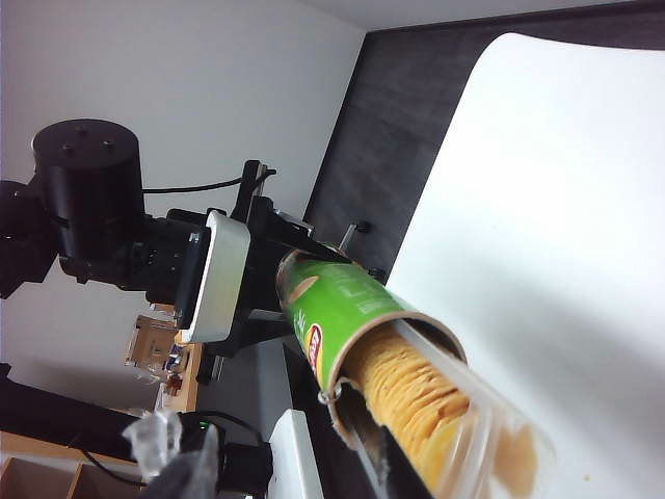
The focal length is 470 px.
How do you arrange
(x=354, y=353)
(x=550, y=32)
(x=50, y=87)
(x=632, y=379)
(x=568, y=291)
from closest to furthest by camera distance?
(x=354, y=353) → (x=632, y=379) → (x=568, y=291) → (x=550, y=32) → (x=50, y=87)

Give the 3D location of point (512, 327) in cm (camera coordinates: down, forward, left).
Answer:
(6.7, 39.7, -14.6)

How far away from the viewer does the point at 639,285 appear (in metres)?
0.303

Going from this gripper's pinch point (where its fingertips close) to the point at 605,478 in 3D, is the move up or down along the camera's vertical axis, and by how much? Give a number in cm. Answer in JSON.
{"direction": "down", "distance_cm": 10.4}

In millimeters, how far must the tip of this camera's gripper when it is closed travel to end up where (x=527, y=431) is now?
114

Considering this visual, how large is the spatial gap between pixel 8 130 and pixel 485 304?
2.753 meters

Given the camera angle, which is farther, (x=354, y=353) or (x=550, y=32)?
(x=550, y=32)

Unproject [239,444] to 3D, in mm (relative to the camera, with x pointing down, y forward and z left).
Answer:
(262, 633, 132)

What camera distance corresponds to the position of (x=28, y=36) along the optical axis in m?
2.320

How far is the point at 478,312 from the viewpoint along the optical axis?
443 millimetres

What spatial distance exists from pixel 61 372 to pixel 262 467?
9.644 feet

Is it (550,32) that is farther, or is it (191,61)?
(191,61)

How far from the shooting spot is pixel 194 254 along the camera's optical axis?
11.39 inches

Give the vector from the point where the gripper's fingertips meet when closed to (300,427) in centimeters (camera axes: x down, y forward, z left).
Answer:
(19.6, 51.8, 4.0)

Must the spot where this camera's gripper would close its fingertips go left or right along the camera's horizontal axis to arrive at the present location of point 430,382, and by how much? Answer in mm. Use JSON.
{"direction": "right", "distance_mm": 46}

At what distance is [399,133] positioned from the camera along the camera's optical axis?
2385mm

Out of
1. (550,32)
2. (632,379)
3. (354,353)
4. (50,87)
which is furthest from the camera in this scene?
(50,87)

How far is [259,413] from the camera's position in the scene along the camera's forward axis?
210.4cm

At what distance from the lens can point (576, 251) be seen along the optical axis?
0.357 m

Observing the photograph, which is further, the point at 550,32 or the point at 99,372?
the point at 99,372

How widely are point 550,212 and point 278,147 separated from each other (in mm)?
2691

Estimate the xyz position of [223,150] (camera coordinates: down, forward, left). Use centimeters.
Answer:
(-58.5, 283.1, 68.6)

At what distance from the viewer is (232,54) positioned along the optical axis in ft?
8.810

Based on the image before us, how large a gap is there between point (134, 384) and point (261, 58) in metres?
2.244

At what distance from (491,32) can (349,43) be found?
4.170ft

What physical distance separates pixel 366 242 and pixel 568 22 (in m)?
1.293

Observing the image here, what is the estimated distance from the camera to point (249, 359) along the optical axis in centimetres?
244.4
